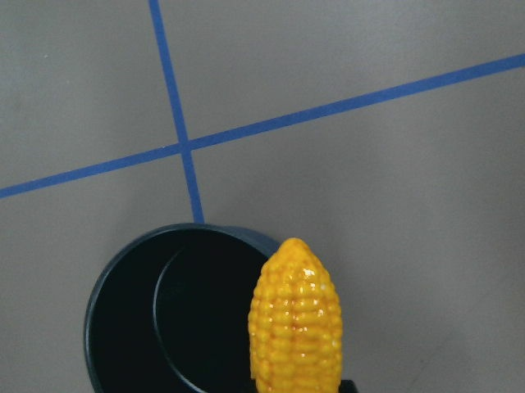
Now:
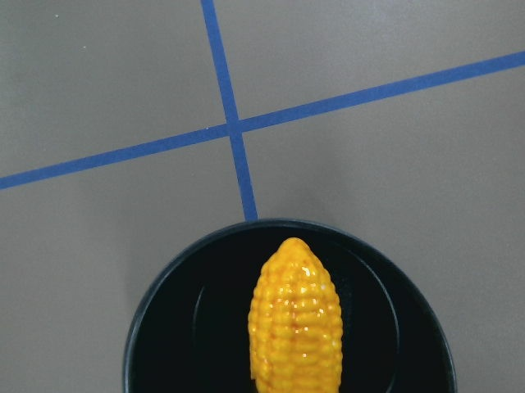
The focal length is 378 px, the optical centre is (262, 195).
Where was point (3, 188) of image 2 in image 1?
[6, 197]
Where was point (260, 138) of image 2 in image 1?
[205, 156]
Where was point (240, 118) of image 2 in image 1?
[190, 138]
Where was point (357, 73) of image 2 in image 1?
[283, 100]
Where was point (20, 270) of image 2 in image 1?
[20, 263]
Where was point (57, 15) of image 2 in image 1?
[46, 55]
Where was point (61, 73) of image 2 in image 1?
[49, 102]
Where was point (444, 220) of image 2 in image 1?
[353, 225]
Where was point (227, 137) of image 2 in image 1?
[179, 155]
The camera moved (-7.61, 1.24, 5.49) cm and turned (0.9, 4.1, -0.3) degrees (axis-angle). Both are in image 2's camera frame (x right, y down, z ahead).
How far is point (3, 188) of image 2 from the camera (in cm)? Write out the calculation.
Same point in image 1: (6, 197)
Lens distortion: small
Corrected for the turn = (6, 197) rotated by (-0.9, -4.1, 0.3) degrees = (-36, 202)
Disparity in x = -36 − 3 = -39 px
Pixels from centre = -36 − 262 = -298 px
Depth = (focal length × move right − pixels from centre × move ahead) ÷ disparity = (378 × (-7.61) − (-298) × 5.49) ÷ (-39) = (-2876.58 − (-1636.02)) ÷ (-39) = -1240.56 ÷ (-39) = 31.8 cm
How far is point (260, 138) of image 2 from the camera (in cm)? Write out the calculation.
Same point in image 1: (205, 156)
Lens distortion: small
Corrected for the turn = (205, 156) rotated by (-0.9, -4.1, 0.3) degrees = (177, 161)
Disparity in x = 177 − 260 = -83 px
Pixels from centre = 177 − 262 = -85 px
Depth = (focal length × move right − pixels from centre × move ahead) ÷ disparity = (378 × (-7.61) − (-85) × 5.49) ÷ (-83) = (-2876.58 − (-466.65)) ÷ (-83) = -2409.93 ÷ (-83) = 29.0 cm
